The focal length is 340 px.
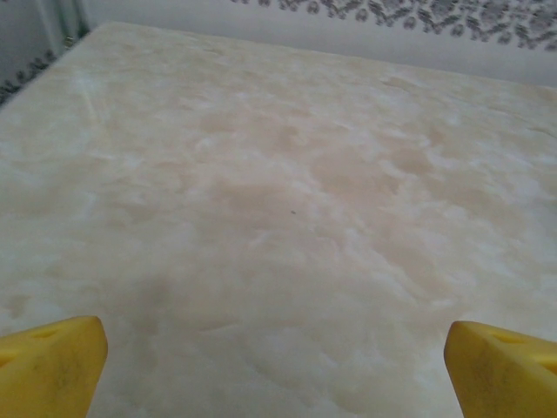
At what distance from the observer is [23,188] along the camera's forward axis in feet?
0.753

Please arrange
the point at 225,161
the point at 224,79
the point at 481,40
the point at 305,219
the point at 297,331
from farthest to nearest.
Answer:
1. the point at 481,40
2. the point at 224,79
3. the point at 225,161
4. the point at 305,219
5. the point at 297,331

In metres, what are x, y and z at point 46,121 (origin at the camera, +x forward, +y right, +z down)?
(0.281, -0.188, -0.075)

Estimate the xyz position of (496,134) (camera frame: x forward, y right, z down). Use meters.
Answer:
(0.344, 0.227, -0.078)

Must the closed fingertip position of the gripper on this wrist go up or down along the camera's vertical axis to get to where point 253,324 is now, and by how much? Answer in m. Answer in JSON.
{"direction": "down", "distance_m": 0.026}

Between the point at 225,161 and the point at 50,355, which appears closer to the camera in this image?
the point at 50,355

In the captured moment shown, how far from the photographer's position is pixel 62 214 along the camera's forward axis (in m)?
0.219

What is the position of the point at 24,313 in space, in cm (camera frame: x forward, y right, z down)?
(17.5, -12.8, 5.2)

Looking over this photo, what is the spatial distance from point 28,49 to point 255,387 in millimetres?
447

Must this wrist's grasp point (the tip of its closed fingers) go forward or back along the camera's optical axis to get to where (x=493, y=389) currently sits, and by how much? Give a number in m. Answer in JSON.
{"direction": "back", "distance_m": 0.019}

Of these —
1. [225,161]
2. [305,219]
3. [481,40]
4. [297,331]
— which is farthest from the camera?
[481,40]

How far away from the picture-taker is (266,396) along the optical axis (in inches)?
6.33

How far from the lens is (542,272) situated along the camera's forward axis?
0.230m

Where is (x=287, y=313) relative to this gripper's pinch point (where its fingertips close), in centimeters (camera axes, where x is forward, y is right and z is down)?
(9.7, 0.7, 2.2)

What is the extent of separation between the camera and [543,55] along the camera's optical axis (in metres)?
0.424

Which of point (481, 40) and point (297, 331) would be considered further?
point (481, 40)

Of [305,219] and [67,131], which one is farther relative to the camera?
[67,131]

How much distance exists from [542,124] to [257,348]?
392 millimetres

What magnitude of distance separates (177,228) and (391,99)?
0.893ft

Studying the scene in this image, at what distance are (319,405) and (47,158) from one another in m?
0.248

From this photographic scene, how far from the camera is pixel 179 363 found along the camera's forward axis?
6.56 inches

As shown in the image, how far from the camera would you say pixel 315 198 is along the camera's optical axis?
25.3cm

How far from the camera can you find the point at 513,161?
0.315 m

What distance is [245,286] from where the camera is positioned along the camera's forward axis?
199mm

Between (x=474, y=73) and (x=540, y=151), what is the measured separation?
0.164 metres

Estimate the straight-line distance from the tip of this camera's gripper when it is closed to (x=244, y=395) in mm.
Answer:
86

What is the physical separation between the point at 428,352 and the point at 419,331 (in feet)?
0.038
